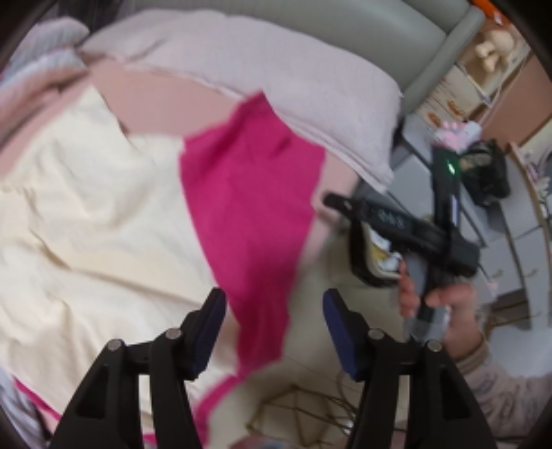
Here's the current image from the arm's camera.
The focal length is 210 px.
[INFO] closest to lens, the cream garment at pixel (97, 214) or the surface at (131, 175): The cream garment at pixel (97, 214).
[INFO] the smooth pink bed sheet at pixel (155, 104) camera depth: 0.307m.
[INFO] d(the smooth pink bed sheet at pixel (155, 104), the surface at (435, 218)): 0.474m.
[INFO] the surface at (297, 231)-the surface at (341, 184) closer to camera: The surface at (297, 231).
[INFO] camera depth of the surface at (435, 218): 0.156m.
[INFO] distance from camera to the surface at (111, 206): 0.206m.
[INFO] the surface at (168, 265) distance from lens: 0.209m.
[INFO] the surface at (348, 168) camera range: 0.354m.
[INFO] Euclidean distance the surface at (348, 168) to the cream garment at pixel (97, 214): 0.403m.
